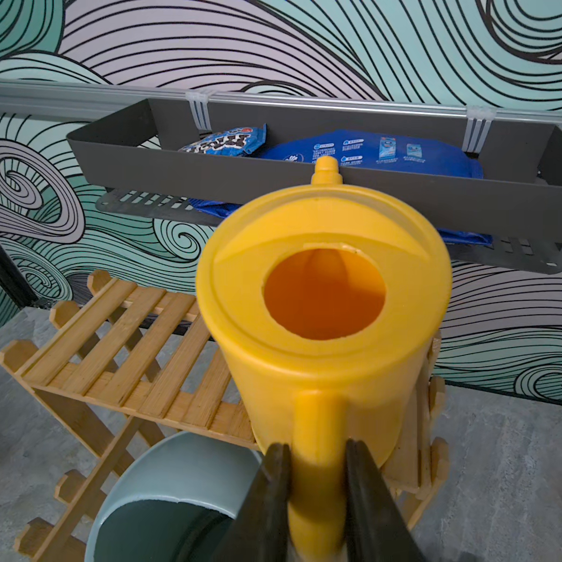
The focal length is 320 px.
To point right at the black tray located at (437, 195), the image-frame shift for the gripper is up.
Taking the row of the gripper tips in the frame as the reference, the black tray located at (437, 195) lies above it.
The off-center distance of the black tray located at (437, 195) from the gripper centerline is 8 centimetres right.
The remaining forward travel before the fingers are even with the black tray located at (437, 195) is 15 centimetres.
